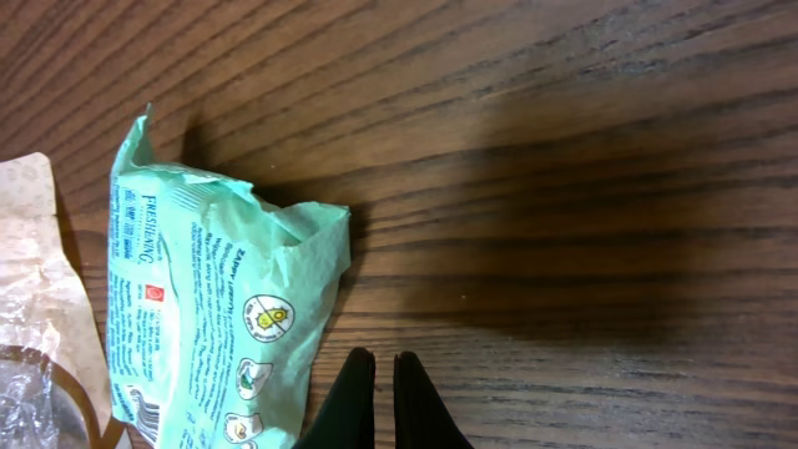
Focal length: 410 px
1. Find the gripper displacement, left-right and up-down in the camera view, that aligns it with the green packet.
4.0 cm left and 2.1 cm up
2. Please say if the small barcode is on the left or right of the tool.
left
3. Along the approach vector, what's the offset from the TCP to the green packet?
about 1.3 cm
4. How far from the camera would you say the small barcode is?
about 12.5 cm
